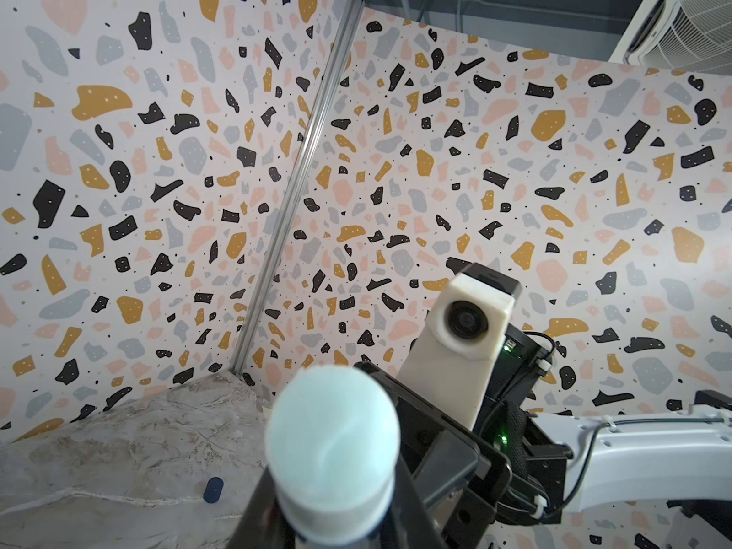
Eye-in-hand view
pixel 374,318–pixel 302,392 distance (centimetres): 70.4
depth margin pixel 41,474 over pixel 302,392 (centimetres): 32.0
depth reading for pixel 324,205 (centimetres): 79.9
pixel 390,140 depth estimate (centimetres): 75.9
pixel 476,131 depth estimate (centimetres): 71.7
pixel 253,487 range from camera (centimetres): 51.3
